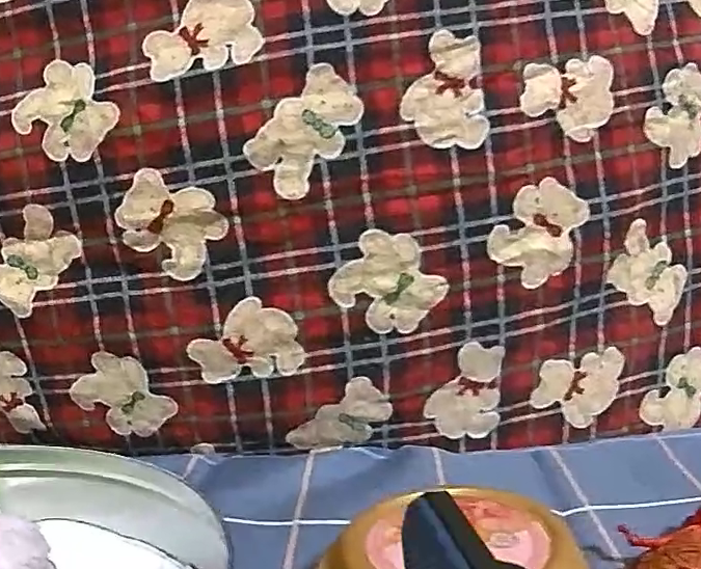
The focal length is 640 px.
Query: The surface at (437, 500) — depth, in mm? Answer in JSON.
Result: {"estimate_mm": 110}
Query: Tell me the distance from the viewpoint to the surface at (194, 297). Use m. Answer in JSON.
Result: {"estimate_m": 0.413}
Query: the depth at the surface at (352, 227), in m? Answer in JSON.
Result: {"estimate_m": 0.411}
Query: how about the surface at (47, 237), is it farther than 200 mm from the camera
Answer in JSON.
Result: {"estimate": true}
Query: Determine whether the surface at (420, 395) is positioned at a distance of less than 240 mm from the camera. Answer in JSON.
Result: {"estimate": false}
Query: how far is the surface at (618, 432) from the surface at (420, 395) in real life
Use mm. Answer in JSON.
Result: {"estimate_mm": 170}
